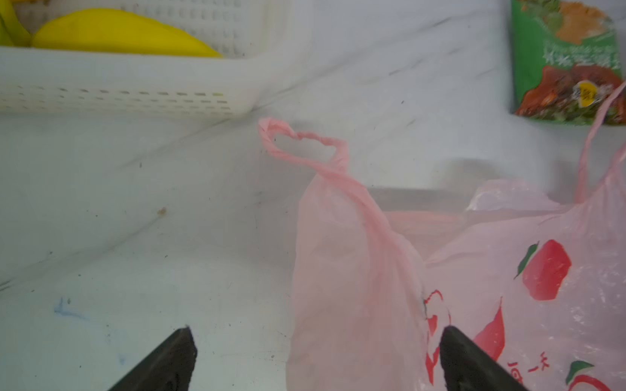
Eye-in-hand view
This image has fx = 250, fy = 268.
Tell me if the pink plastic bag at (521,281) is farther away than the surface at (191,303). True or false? True
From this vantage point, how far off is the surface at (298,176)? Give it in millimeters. It's roughly 211 mm from the lens.
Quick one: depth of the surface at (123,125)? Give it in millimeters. About 191 mm.
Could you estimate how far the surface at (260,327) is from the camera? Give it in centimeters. 18.5 cm, roughly.
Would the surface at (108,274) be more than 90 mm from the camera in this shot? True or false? True
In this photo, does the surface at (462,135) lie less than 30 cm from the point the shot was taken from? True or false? True
